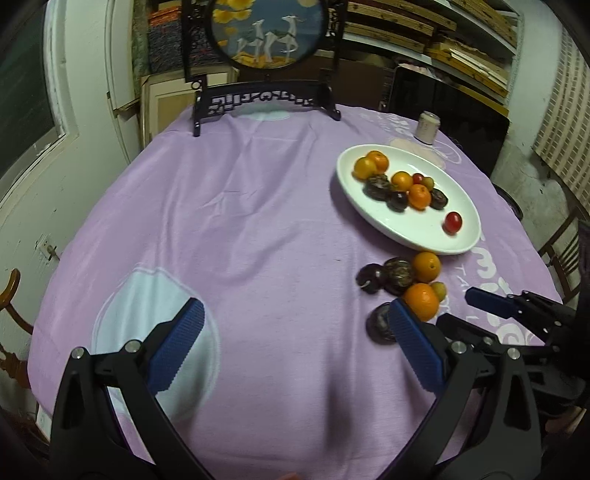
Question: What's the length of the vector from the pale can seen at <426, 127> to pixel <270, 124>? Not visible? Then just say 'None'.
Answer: 43.8 cm

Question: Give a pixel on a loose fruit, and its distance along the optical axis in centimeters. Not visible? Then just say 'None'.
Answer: <420, 299>, 18.4 cm

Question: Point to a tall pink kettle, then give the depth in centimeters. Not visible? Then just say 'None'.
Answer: None

